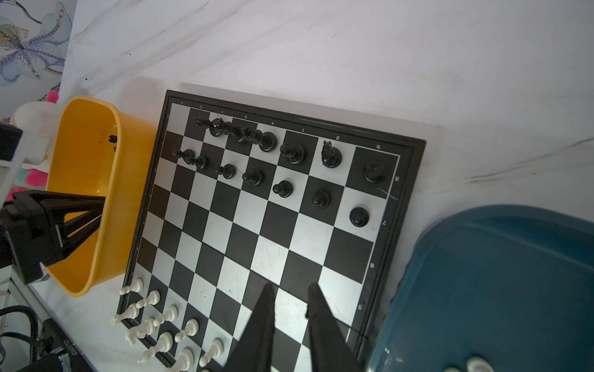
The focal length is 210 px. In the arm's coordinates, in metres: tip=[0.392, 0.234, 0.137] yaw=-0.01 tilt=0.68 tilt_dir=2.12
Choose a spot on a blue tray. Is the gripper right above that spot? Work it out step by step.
Blue tray: pixel (493, 296)
Going straight down, the gripper lands at: (331, 246)
Offset right in the image ≈ 0.118 m
Offset up in the image ≈ -0.028 m
Image right, in the arm's axes = (cos(yaw), sin(yaw)) = (cos(-0.01), sin(-0.01)) = (1.000, -0.010)
Image up, in the arm's axes = (-sin(yaw), cos(yaw)) = (0.010, 1.000)
Move = offset right × image right + offset up × image up = 0.118 × (1.000, -0.010) + (-0.028) × (0.010, 1.000) = (0.118, -0.029) m
New position = tip + move = (0.392, 0.234) + (0.118, -0.029) = (0.510, 0.205) m
Distance to move = √(0.118² + (-0.029)²) = 0.122 m
Lined up (within 0.02 m)? 0.122 ≥ 0.02, so no
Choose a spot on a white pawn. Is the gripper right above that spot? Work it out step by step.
White pawn: pixel (190, 329)
Going straight down, the gripper lands at: (331, 246)
Offset right in the image ≈ -0.162 m
Offset up in the image ≈ -0.100 m
Image right, in the arm's axes = (cos(yaw), sin(yaw)) = (cos(-0.01), sin(-0.01)) = (1.000, -0.010)
Image up, in the arm's axes = (-sin(yaw), cos(yaw)) = (0.010, 1.000)
Move = offset right × image right + offset up × image up = -0.162 × (1.000, -0.010) + (-0.100) × (0.010, 1.000) = (-0.163, -0.098) m
New position = tip + move = (0.392, 0.234) + (-0.163, -0.098) = (0.229, 0.136) m
Distance to move = √((-0.163)² + (-0.098)²) = 0.190 m
Lined up (within 0.02 m)? 0.190 ≥ 0.02, so no
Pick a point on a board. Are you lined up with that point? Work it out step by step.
Board: pixel (223, 238)
Going straight down, the gripper lands at: (331, 246)
Offset right in the image ≈ -0.123 m
Offset up in the image ≈ -0.001 m
Image right, in the arm's axes = (cos(yaw), sin(yaw)) = (cos(-0.01), sin(-0.01)) = (1.000, -0.010)
Image up, in the arm's axes = (-sin(yaw), cos(yaw)) = (0.010, 1.000)
Move = offset right × image right + offset up × image up = -0.123 × (1.000, -0.010) + (-0.001) × (0.010, 1.000) = (-0.123, 0.000) m
New position = tip + move = (0.392, 0.234) + (-0.123, 0.000) = (0.269, 0.234) m
Distance to move = √((-0.123)² + 0.000²) = 0.123 m
Lined up (within 0.02 m)? 0.123 ≥ 0.02, so no
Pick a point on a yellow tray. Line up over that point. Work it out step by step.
Yellow tray: pixel (89, 169)
Going straight down, the gripper lands at: (331, 246)
Offset right in the image ≈ -0.410 m
Offset up in the image ≈ 0.085 m
Image right, in the arm's axes = (cos(yaw), sin(yaw)) = (cos(-0.01), sin(-0.01)) = (1.000, -0.010)
Image up, in the arm's axes = (-sin(yaw), cos(yaw)) = (0.010, 1.000)
Move = offset right × image right + offset up × image up = -0.410 × (1.000, -0.010) + 0.085 × (0.010, 1.000) = (-0.409, 0.089) m
New position = tip + move = (0.392, 0.234) + (-0.409, 0.089) = (-0.017, 0.323) m
Distance to move = √((-0.409)² + 0.089²) = 0.419 m
Lined up already (within 0.02 m)? 0.419 ≥ 0.02, so no
